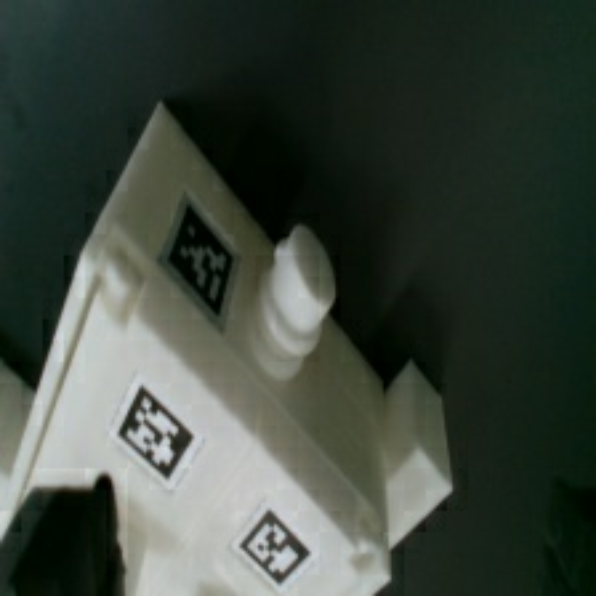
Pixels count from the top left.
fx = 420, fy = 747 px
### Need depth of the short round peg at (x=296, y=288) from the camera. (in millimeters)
140 mm.

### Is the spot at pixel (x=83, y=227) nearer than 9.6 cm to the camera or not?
Nope.

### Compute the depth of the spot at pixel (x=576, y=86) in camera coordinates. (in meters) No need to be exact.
0.14 m.

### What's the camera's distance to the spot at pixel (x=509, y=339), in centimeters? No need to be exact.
18 cm.

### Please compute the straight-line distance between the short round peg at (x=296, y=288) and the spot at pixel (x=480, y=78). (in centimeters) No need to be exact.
8 cm.

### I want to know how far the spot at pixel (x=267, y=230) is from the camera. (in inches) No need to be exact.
7 in.

